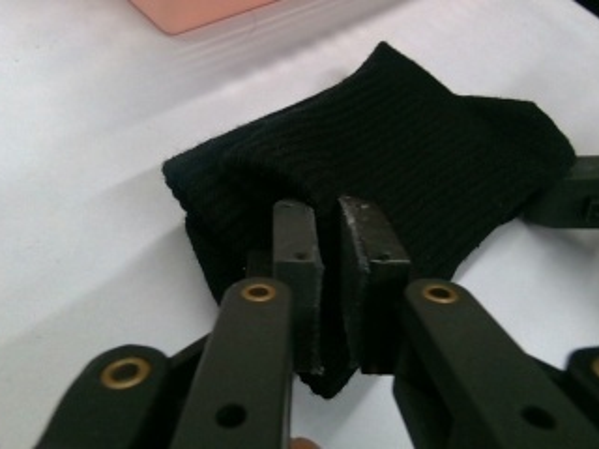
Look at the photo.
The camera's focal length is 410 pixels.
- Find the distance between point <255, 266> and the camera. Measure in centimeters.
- About 8.7 cm
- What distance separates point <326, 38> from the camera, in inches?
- About 7.9 in
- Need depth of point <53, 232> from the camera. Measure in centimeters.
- About 11.4 cm
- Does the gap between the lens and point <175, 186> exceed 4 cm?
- Yes
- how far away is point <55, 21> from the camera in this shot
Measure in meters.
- About 0.151 m
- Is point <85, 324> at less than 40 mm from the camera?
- No
